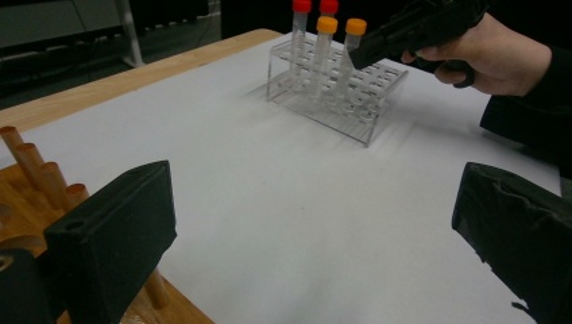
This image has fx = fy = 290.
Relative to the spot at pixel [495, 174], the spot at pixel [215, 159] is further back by 0.23 meters.
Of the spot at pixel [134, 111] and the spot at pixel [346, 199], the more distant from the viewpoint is the spot at pixel [134, 111].
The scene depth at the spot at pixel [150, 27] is 2.18 meters.
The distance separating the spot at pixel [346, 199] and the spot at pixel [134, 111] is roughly 0.27 meters.
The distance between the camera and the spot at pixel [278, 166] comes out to 0.31 meters.
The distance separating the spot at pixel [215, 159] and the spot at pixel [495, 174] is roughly 0.27 meters.
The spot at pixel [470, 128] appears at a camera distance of 0.41 meters.
